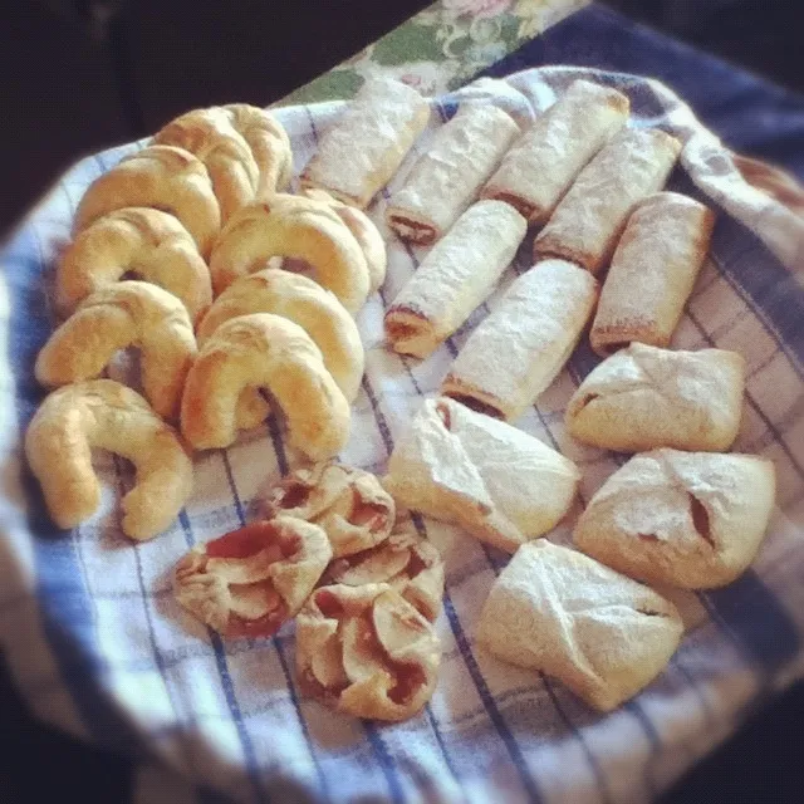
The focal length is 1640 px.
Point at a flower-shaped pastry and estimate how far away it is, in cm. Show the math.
Location: (253, 575)
Endpoints: (182, 604), (328, 544)
Apparent size = √((328 − 182)² + (604 − 544)²) = 158 px
Real size ≈ 6.8 cm
Depth = focal length × real size ÷ apparent size = 1640 × 6.8 ÷ 158 = 70.6 cm
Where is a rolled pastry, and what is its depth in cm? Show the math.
Location: (578, 624)
Endpoints: (493, 589), (668, 660)
Apparent size = √((668 − 493)² + (660 − 589)²) = 189 px
Real size ≈ 7.9 cm
Depth = focal length × real size ÷ apparent size = 1640 × 7.9 ÷ 189 = 68.6 cm
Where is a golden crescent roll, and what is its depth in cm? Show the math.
Location: (268, 369)
Endpoints: (191, 368), (348, 406)
Apparent size = √((348 − 191)² + (406 − 368)²) = 162 px
Real size ≈ 7.3 cm
Depth = focal length × real size ÷ apparent size = 1640 × 7.3 ÷ 162 = 73.9 cm
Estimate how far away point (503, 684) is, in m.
0.695
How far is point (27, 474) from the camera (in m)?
0.728
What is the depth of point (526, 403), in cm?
79.1
